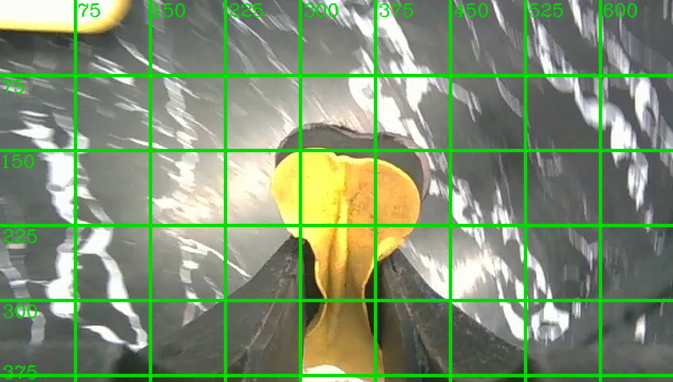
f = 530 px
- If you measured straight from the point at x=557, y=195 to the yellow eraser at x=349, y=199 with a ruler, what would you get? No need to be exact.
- 11 inches
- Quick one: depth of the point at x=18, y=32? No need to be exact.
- 12 inches
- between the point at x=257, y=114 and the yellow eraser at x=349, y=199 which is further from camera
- The point at x=257, y=114
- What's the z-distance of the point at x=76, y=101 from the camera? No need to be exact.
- 12 inches
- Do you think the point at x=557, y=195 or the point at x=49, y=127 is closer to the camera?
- The point at x=49, y=127
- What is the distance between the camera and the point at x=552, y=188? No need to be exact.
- 14 inches
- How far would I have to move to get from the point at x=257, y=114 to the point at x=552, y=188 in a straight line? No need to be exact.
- 8 inches
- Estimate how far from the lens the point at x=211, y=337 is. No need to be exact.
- 3 inches
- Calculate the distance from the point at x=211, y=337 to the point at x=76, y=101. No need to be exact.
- 11 inches
